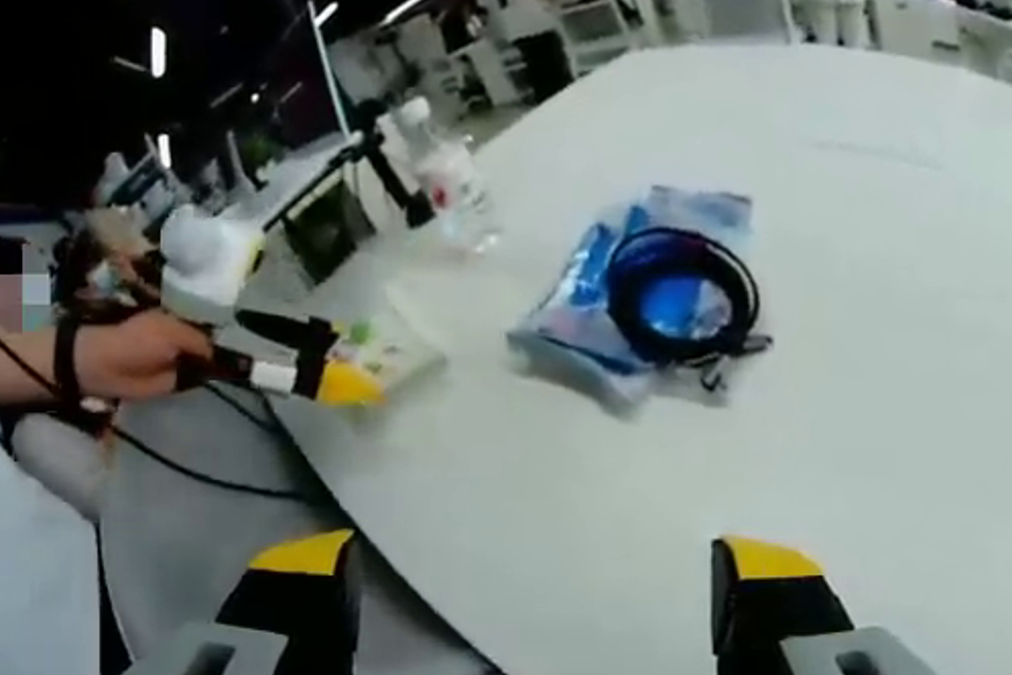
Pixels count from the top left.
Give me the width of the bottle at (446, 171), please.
Probably around 5.8 cm.
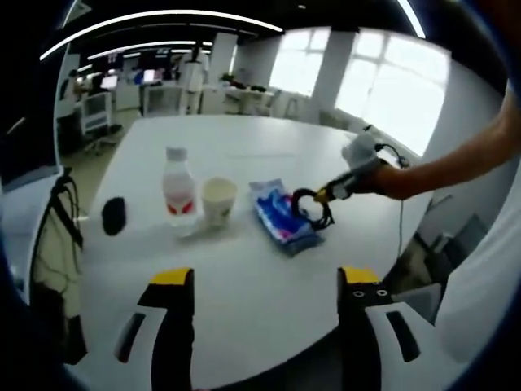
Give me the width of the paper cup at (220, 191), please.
Probably around 5.6 cm.
